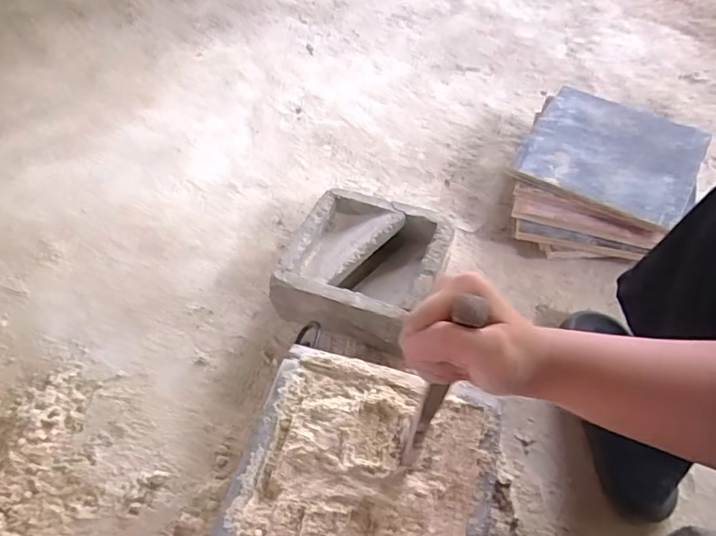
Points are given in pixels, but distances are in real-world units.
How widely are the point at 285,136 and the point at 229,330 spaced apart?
1.301ft

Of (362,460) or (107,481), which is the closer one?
(362,460)

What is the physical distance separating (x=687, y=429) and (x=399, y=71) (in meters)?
0.950

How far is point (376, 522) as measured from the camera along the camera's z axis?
0.500 meters

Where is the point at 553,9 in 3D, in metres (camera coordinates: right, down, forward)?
(0.474, -0.629, 1.315)

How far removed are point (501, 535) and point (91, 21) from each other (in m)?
1.272

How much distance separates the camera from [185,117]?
99.1 centimetres

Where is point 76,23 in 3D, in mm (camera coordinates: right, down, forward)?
(-616, -535, 1185)

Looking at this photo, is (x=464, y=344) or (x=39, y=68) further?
(x=39, y=68)

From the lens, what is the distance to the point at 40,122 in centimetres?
97.9

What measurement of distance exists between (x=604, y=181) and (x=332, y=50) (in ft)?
2.116

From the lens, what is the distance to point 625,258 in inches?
31.77

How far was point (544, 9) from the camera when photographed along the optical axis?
4.270 feet

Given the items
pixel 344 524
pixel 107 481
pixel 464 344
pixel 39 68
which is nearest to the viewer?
pixel 464 344

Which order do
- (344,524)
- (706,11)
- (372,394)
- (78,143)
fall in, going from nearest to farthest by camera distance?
1. (344,524)
2. (372,394)
3. (78,143)
4. (706,11)

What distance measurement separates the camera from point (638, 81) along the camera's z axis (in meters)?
1.125

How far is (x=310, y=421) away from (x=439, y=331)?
0.292 m

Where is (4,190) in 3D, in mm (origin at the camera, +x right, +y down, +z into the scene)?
(-572, -126, 877)

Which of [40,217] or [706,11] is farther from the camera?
[706,11]

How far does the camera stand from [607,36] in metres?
1.225

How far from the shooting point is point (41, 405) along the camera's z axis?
682mm

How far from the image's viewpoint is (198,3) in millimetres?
1223

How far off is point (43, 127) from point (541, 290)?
2.959 ft
